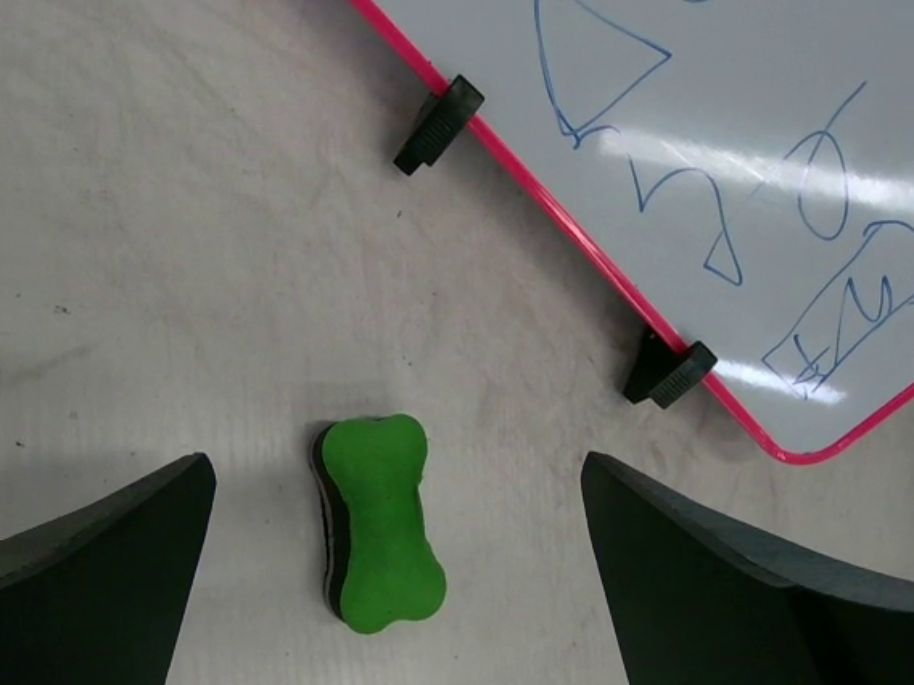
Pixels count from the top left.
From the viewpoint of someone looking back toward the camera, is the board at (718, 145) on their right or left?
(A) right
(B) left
(B) left
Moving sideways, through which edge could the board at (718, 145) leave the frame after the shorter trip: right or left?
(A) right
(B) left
(A) right
